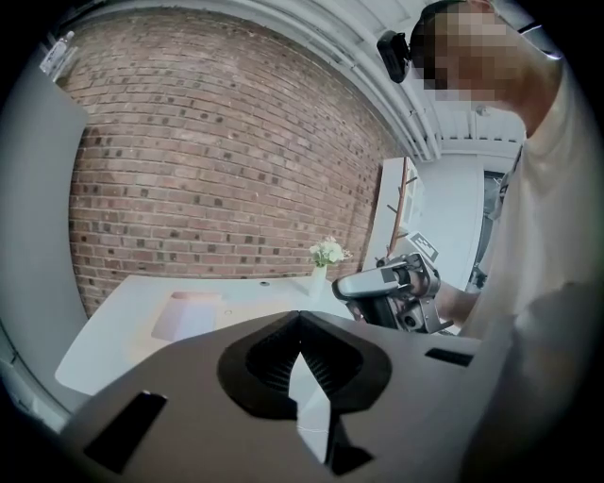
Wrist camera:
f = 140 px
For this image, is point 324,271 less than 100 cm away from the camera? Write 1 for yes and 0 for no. 1
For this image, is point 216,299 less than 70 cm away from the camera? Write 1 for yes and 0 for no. 1
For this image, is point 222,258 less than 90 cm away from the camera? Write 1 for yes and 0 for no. 1
